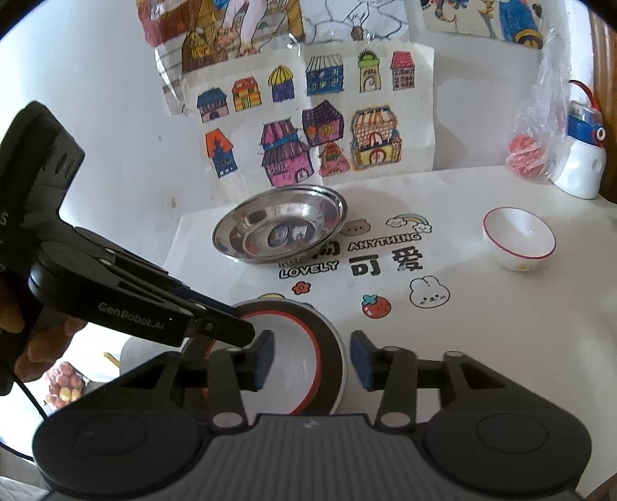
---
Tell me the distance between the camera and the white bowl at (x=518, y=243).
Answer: About 0.275 m
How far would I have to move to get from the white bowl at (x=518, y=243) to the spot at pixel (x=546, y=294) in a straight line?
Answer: About 0.077 m
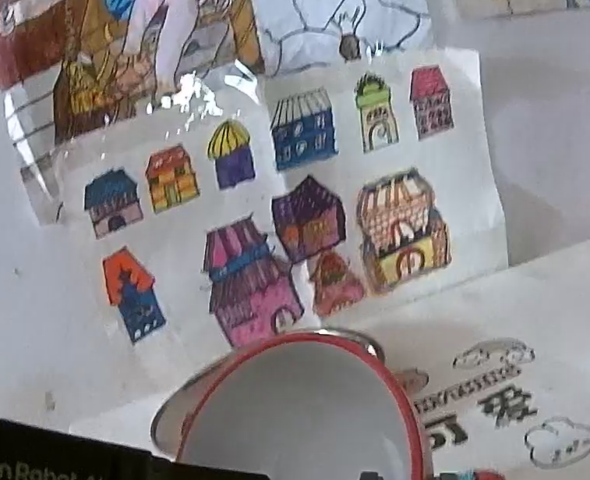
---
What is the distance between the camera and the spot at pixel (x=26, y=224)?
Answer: About 0.476 m
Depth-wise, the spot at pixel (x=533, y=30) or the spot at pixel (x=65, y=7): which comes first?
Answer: The spot at pixel (x=65, y=7)
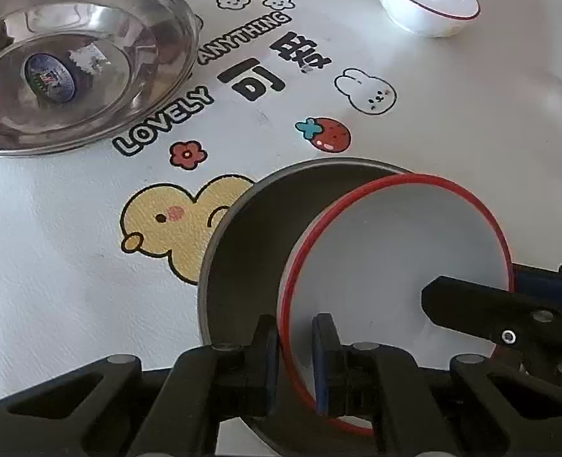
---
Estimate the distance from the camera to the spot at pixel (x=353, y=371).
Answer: About 0.106 m
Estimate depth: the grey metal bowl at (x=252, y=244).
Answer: About 0.169 m
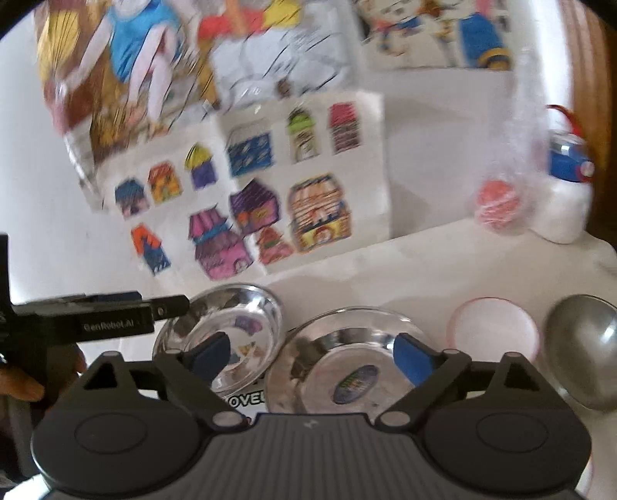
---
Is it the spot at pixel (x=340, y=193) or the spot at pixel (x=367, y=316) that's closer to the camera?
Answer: The spot at pixel (x=367, y=316)
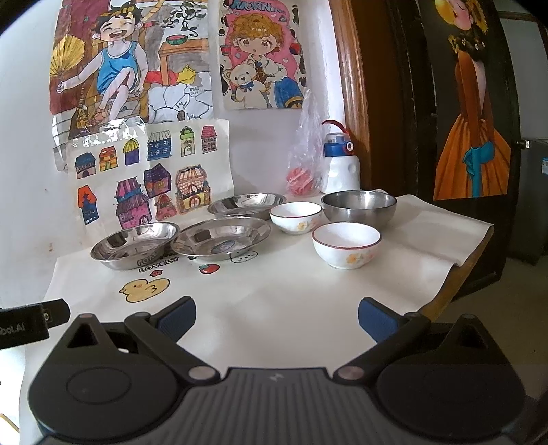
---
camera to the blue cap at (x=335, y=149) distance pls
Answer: About 0.603 m
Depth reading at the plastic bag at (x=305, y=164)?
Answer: About 0.617 m
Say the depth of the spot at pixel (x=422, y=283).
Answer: About 0.250 m
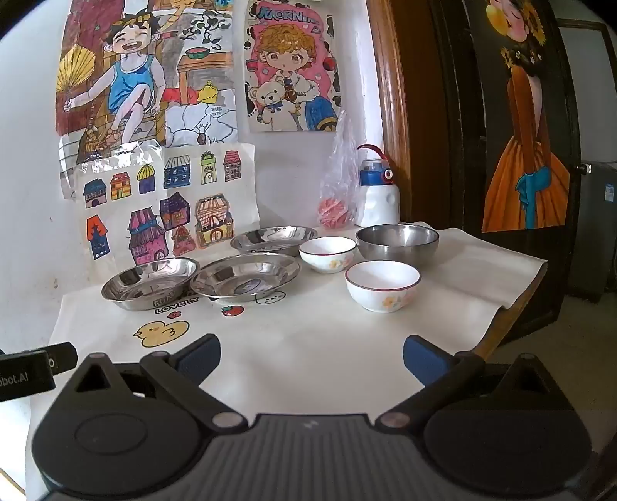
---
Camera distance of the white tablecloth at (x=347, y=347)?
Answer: About 0.265 m
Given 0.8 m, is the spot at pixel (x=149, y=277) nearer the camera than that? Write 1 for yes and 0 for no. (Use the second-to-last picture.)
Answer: 1
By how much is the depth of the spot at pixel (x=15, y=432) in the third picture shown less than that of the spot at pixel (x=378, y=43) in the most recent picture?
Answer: 0.515 m
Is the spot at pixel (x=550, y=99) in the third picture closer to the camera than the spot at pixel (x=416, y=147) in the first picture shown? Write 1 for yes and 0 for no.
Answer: 1
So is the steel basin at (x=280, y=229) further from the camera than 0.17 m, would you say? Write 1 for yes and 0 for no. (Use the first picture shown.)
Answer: 1
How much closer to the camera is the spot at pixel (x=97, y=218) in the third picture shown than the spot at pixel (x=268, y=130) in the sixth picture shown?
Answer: 0.368 m
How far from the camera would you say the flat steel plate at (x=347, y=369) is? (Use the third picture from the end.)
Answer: About 0.270 m
